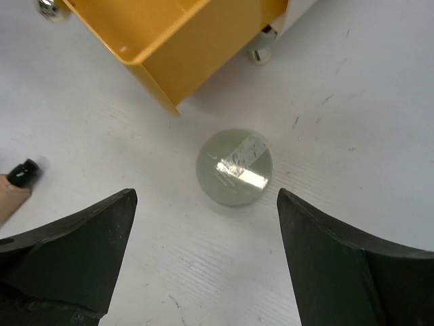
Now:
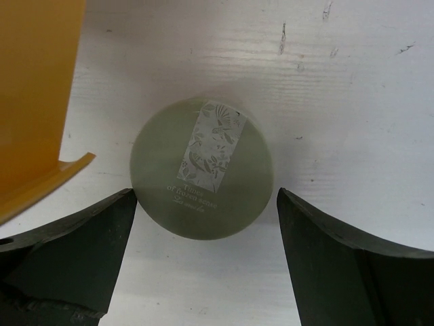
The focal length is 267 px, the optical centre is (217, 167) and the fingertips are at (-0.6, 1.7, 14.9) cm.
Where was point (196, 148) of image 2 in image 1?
[237, 153]
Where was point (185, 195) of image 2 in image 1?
[221, 173]
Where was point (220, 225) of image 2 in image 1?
[228, 195]
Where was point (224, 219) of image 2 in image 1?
[233, 193]
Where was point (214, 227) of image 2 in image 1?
[225, 196]
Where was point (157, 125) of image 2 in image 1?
[224, 136]
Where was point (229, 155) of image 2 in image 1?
[251, 162]
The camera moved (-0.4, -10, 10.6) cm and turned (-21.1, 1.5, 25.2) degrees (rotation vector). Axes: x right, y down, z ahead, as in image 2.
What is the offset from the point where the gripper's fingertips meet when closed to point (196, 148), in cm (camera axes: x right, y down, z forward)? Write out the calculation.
In image 1: (237, 153)
Lens distortion: small
Without the rotation = (237, 153) rotated by (21.1, -1.5, -25.2) degrees = (200, 44)
Disparity in y = 44 − 148 = -104 px
Pixels from centre = 44 − 167 = -123 px
Depth = (focal length × move down − pixels from centre × move ahead) ÷ disparity = (267 × (-10) − (-123) × 10.6) ÷ (-104) = (-2670 − (-1303.8)) ÷ (-104) = -1366.2 ÷ (-104) = 13.1 cm
Right of the camera = (x − centre x) × depth ÷ focal length = (196 − 217) × 13.1 ÷ 267 = -1.0 cm
Down from the camera = (y − centre y) × depth ÷ focal length = (148 − 167) × 13.1 ÷ 267 = -0.9 cm
From the fingertips = (right, down, depth) − fingertips = (-1.0, -0.9, 13.1) − (-0.6, 1.7, 14.9) = (-0.4, -2.6, -1.8) cm
If I closed now, would that point be between the fingertips? no
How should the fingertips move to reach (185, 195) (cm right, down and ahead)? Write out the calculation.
In image 1: (221, 173)
Lens distortion: small
Without the rotation = (221, 173) rotated by (21.1, -1.5, -25.2) degrees = (194, 73)
Disparity in y = 73 − 195 = -122 px
Pixels from centre = 73 − 167 = -94 px
Depth = (focal length × move down − pixels from centre × move ahead) ÷ disparity = (267 × (-10) − (-94) × 10.6) ÷ (-122) = (-2670 − (-996.4)) ÷ (-122) = -1673.6 ÷ (-122) = 13.7 cm
Right of the camera = (x − centre x) × depth ÷ focal length = (185 − 217) × 13.7 ÷ 267 = -1.6 cm
Down from the camera = (y − centre y) × depth ÷ focal length = (195 − 167) × 13.7 ÷ 267 = 1.4 cm
From the fingertips = (right, down, depth) − fingertips = (-1.6, 1.4, 13.7) − (-0.6, 1.7, 14.9) = (-1.0, -0.3, -1.2) cm
If I closed now, would that point be between the fingertips? maybe
